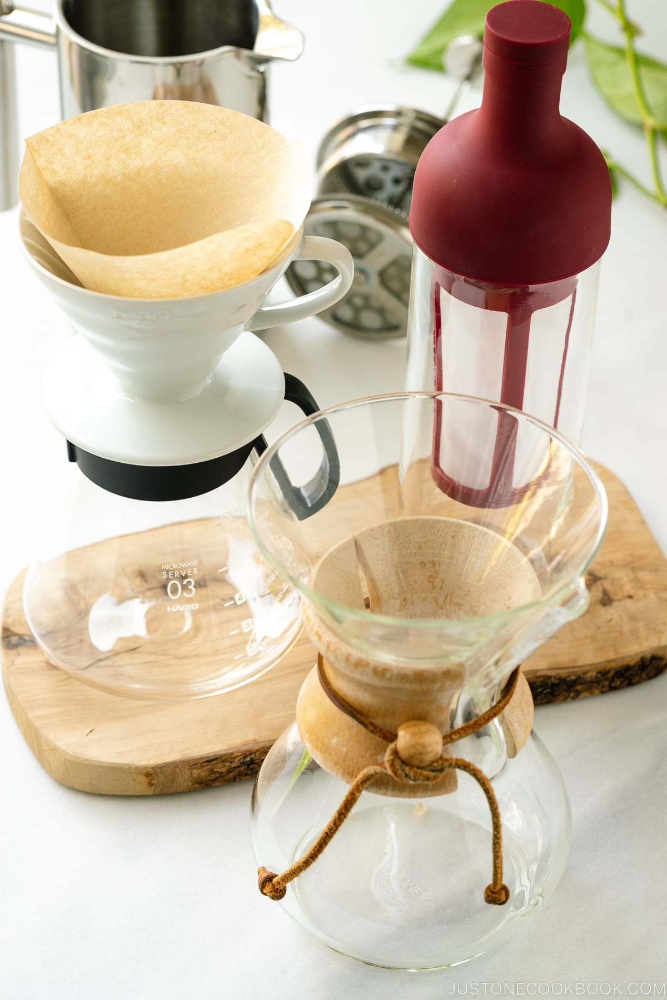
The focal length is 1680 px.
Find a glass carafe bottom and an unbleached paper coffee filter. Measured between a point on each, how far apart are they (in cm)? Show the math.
Glass carafe bottom: pixel (411, 858), depth ≈ 73.1 cm
Unbleached paper coffee filter: pixel (165, 197), depth ≈ 73.4 cm
Offset across the image ≈ 30.8 cm
Depth offset = 73.4 − 73.1 = 0.3 cm
Distance = √(offset across the image² + depth offset²) = √(30.8² + 0.3²) = 30.8 cm
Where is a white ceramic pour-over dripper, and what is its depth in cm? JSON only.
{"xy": [178, 325], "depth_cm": 67.1}
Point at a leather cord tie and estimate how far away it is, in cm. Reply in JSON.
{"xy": [403, 776], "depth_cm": 66.8}
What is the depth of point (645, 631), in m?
0.862
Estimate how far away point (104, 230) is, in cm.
73.2
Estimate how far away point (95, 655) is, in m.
0.831
